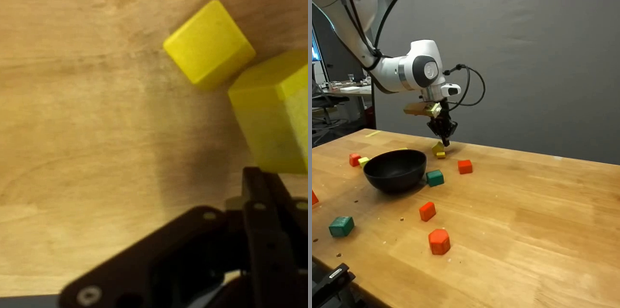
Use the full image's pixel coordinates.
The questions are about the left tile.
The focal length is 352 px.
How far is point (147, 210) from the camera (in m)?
0.199
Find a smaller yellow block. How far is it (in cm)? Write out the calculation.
Position in the image: (206, 43)
Endpoints: (187, 20), (233, 75)
Apparent size = √((233 - 187)² + (75 - 20)²) = 72 px
True size ≈ 3.0 cm
Distance = focal length × true size / apparent size = 352 × 3.0 / 72 = 14.7 cm
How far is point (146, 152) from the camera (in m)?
0.183
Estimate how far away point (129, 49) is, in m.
0.159
